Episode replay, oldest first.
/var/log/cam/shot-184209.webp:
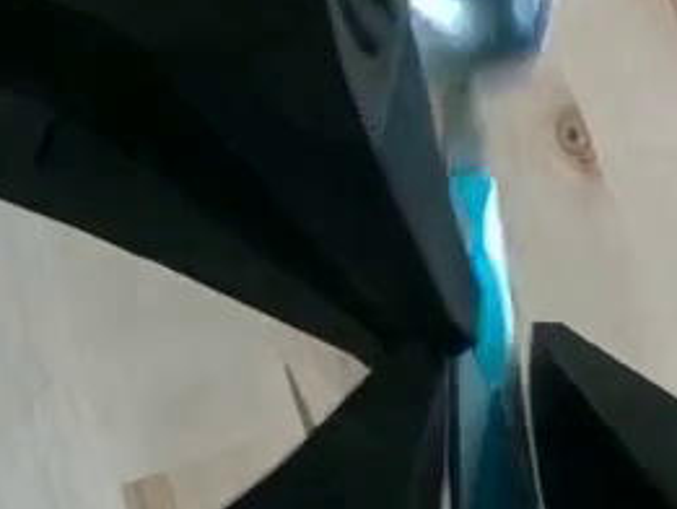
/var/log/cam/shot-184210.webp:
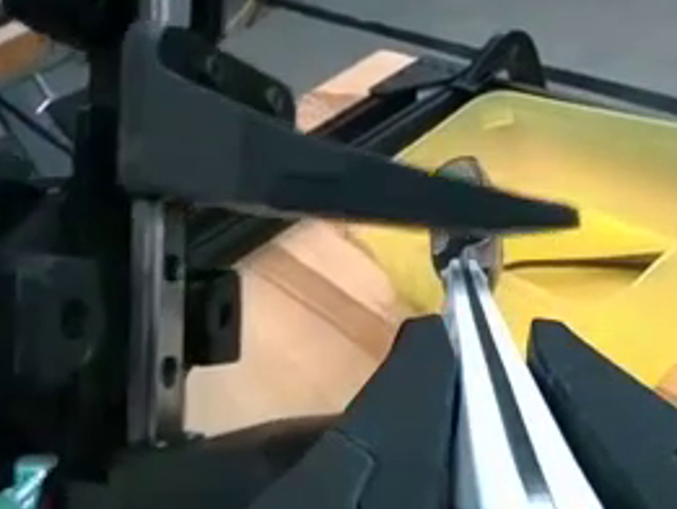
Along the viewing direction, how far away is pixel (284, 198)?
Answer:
5.8 inches.
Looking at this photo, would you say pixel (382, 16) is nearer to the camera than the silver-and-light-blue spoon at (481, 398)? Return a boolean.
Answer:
False
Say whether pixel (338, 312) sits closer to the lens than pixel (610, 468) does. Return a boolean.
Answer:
False
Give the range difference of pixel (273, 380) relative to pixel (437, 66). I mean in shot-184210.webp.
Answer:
-7.8 inches.
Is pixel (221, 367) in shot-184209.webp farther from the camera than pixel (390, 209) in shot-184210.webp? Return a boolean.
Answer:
True
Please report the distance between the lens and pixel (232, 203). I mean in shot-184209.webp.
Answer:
3.5 inches.
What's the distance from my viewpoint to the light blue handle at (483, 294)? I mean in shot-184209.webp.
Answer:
4.4 inches.
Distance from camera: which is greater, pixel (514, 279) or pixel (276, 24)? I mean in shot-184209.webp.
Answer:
Pixel (514, 279).
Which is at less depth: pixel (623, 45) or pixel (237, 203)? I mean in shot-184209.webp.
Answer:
Pixel (237, 203).
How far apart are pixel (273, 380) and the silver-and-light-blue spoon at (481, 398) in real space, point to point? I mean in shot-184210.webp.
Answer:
15.3 inches.
